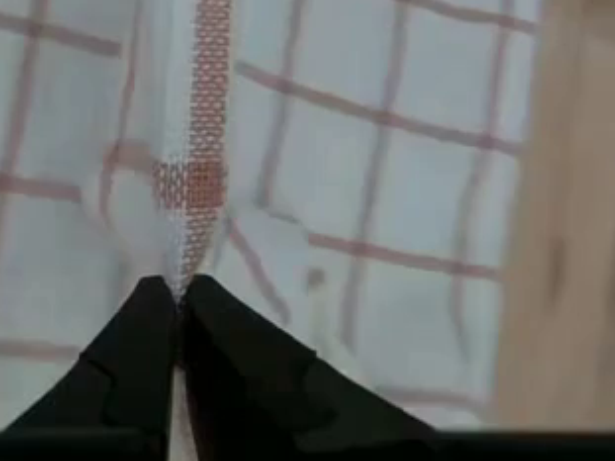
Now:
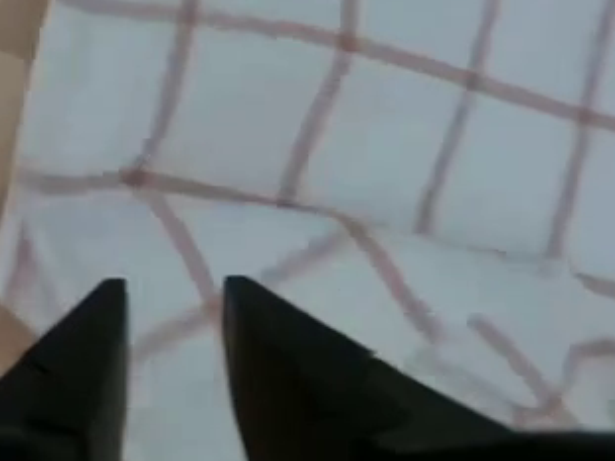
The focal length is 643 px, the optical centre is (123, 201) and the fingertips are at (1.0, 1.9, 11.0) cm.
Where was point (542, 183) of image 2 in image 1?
[247, 148]
